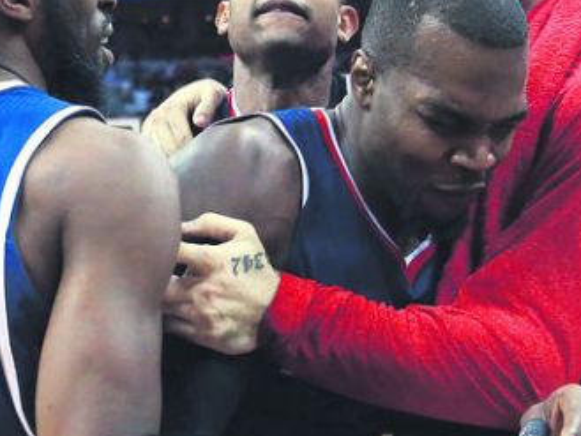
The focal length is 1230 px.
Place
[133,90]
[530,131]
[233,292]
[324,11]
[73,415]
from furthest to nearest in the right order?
[133,90]
[324,11]
[530,131]
[233,292]
[73,415]

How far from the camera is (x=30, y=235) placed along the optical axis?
158 cm

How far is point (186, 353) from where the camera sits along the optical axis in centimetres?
185

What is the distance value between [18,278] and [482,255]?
0.89 m

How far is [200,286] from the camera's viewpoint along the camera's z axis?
1.79m

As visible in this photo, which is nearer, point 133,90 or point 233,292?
point 233,292

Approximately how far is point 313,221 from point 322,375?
27cm

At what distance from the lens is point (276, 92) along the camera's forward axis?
3458mm

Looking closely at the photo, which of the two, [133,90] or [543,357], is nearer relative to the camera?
[543,357]

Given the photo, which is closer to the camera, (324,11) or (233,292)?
(233,292)

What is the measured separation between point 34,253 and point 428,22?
76cm

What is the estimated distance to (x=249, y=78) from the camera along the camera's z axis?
350cm

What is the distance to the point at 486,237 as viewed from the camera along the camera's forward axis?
2.14 m

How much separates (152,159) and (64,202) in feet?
0.42

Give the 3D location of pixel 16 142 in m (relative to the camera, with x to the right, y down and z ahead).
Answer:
(-0.36, -0.10, 1.62)

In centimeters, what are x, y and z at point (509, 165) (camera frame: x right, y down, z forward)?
(38, -9, 216)

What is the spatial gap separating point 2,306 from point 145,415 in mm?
231

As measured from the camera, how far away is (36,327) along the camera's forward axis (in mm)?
1591

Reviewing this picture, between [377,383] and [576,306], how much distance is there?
37cm

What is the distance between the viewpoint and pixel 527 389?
196cm

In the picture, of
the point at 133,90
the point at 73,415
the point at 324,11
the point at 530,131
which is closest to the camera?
the point at 73,415

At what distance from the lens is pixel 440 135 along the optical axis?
1949 mm

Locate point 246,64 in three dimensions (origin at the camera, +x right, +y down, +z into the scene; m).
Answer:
(-0.13, -0.44, 3.50)
